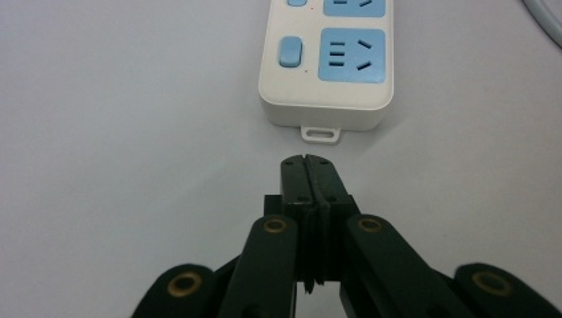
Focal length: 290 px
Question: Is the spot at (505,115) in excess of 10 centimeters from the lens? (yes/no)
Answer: yes

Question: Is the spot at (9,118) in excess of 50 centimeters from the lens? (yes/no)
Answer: no

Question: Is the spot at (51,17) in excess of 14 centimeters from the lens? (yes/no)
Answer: yes

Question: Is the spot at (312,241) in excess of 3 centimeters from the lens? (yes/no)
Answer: yes

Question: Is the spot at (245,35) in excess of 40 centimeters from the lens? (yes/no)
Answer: no

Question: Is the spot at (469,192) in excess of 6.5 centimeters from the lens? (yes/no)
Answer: yes

